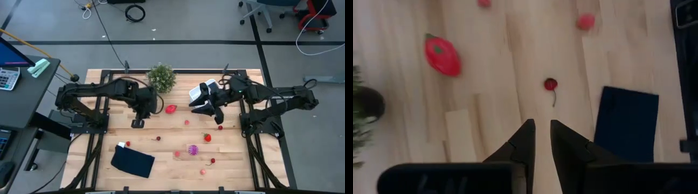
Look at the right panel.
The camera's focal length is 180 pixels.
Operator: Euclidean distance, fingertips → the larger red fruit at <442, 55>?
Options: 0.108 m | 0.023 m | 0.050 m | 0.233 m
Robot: 0.233 m
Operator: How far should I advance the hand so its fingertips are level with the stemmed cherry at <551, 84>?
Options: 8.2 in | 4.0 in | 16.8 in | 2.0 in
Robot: 8.2 in
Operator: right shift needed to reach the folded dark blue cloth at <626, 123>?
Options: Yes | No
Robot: Yes
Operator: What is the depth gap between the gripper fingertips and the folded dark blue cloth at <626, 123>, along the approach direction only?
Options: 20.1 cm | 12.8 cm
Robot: 20.1 cm
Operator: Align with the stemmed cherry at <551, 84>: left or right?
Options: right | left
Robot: right
